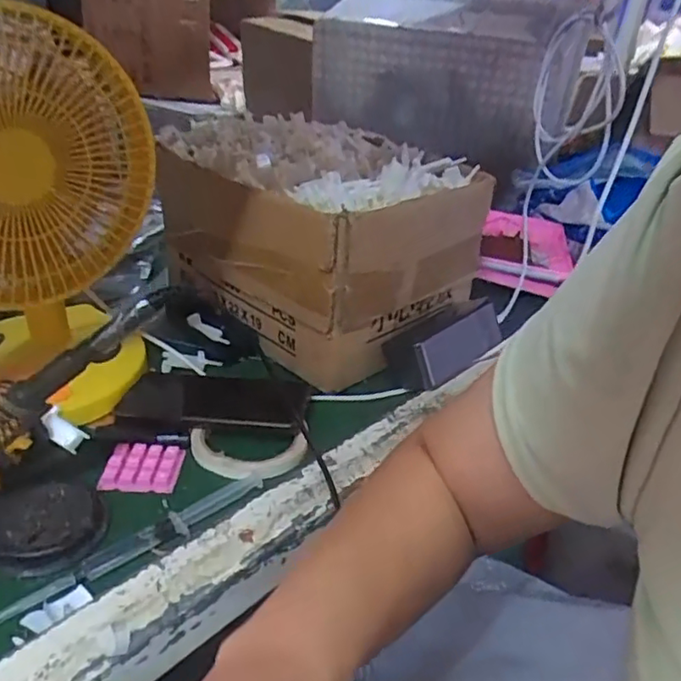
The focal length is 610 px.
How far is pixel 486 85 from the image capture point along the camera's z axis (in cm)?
94.0

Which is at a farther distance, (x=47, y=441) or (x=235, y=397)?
(x=235, y=397)

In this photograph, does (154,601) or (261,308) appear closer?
(154,601)

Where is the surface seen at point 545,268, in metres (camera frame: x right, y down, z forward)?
(0.256, -0.089, 0.761)

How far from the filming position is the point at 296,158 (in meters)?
0.65

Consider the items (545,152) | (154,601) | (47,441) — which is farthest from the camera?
(545,152)

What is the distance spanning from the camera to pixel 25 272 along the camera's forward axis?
0.48 m

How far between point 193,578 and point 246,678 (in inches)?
6.97

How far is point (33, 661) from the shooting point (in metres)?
0.35

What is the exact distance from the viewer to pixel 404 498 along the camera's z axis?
35.9 centimetres

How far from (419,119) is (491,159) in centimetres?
15.0

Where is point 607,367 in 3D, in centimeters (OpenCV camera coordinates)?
(11.1, 1.1, 25.3)

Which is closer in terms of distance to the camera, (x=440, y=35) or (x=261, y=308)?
(x=261, y=308)

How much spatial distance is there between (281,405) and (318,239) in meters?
0.18

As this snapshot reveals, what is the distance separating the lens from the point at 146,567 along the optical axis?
40.1cm

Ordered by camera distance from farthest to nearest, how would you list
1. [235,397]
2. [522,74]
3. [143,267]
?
[522,74] → [143,267] → [235,397]

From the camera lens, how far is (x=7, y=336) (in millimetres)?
611

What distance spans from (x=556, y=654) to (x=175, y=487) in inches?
18.93

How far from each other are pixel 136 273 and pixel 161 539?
403 millimetres

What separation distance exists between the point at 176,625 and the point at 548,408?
26.5 centimetres

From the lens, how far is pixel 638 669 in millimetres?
274

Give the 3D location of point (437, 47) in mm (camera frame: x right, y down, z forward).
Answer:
(170, -513, 1065)

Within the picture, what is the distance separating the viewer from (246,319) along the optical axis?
0.66 m
